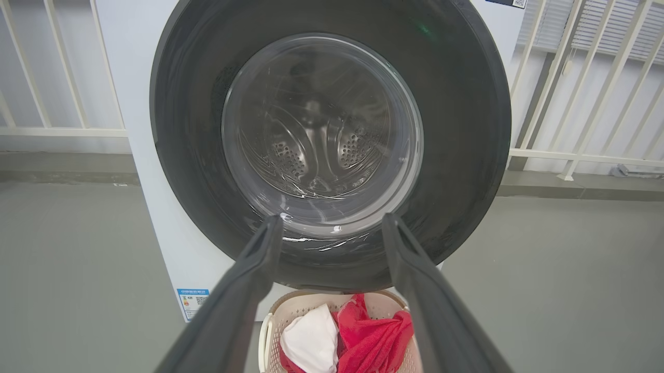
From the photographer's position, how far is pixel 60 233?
710 mm

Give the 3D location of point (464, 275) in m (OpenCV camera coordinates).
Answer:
(0.440, 0.257, 0.841)

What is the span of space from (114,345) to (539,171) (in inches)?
75.86

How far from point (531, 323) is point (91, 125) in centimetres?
179.3

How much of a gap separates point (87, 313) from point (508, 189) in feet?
5.704

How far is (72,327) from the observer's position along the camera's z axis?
49.6 cm

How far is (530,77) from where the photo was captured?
1.220 meters

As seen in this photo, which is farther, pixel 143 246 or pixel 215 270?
pixel 143 246

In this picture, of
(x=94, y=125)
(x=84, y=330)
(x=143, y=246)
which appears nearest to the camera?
(x=84, y=330)

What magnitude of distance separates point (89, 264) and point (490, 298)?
1147 mm

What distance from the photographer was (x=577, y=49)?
1.131 m

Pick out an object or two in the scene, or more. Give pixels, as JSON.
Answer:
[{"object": "steel drum", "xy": [321, 144]}]

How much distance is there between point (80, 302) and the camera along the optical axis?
545mm

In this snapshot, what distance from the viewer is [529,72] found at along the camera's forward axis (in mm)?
1211

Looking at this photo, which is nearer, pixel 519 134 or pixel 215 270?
pixel 215 270

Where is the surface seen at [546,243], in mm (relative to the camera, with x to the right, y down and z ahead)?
(949, 198, 1091)

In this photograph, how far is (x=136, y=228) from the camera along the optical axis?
2.592ft

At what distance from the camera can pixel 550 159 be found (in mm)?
1374
